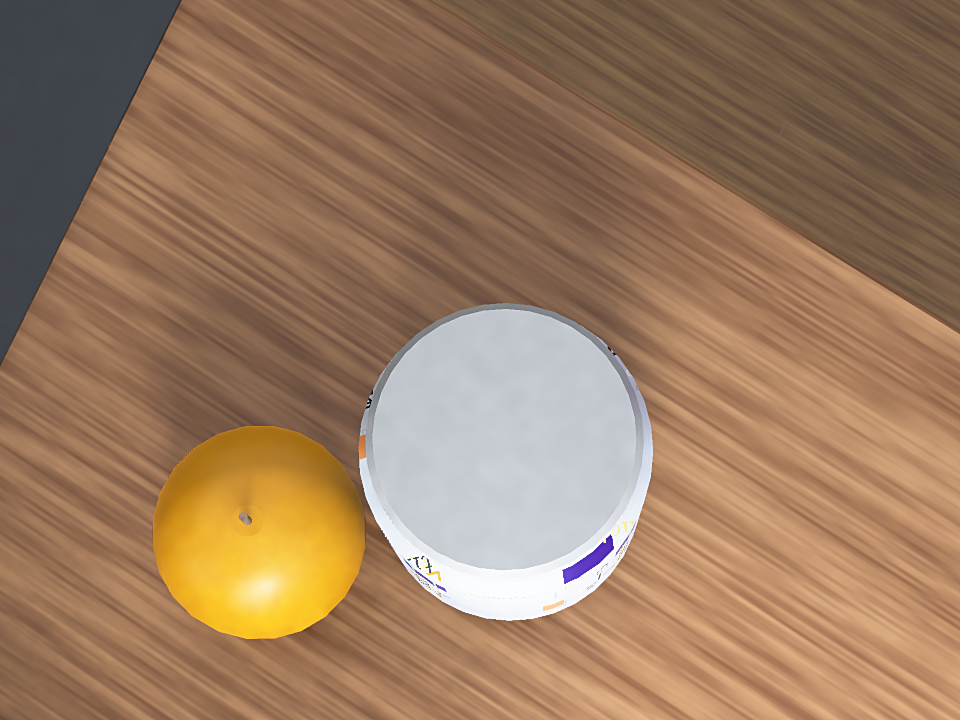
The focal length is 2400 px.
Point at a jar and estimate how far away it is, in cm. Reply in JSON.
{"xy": [506, 460], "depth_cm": 62.0}
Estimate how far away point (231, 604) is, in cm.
67.7
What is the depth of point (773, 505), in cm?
72.6
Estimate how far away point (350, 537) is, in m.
0.686
